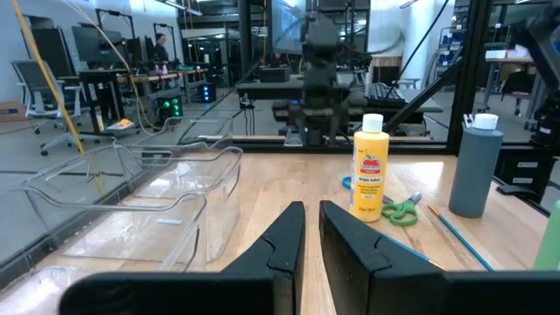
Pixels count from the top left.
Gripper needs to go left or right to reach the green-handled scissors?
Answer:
right
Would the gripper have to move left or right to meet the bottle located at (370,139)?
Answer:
right
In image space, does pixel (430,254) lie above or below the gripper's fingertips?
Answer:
below
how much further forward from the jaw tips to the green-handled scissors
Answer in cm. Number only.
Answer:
32.2
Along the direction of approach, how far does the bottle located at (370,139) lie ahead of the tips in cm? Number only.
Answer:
28.1
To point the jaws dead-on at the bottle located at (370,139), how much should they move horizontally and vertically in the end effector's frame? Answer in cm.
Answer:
11.0 right; 5.1 down
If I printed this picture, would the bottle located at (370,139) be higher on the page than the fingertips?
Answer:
yes
